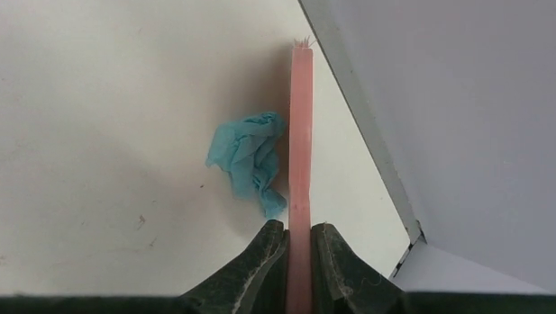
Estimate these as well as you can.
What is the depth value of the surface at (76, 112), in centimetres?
It's roughly 19.1 cm from the lens.
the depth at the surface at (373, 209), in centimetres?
Maybe 37.4 cm.
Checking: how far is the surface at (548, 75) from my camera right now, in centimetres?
Maybe 20.6 cm.
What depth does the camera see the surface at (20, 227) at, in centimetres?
The depth is 18.5 cm.
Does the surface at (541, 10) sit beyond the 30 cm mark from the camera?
no
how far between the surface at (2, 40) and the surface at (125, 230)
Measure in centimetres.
10.5 cm
